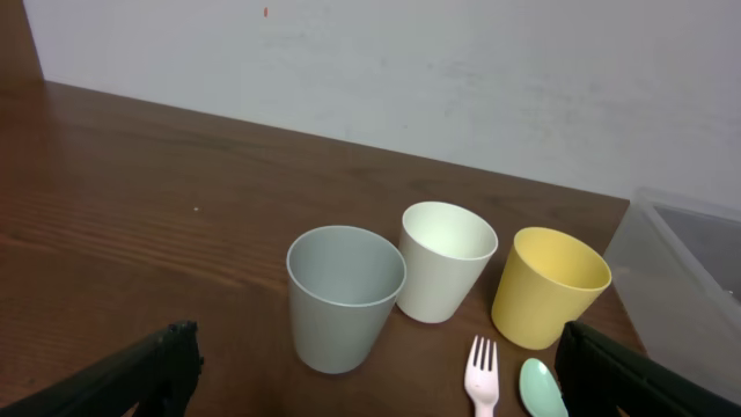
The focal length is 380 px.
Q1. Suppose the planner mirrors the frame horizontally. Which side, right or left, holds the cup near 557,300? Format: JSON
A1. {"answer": "left"}

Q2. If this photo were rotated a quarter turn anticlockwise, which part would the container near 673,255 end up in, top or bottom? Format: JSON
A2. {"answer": "top"}

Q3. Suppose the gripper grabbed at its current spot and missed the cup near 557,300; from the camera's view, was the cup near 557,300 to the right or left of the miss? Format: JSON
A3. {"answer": "right"}

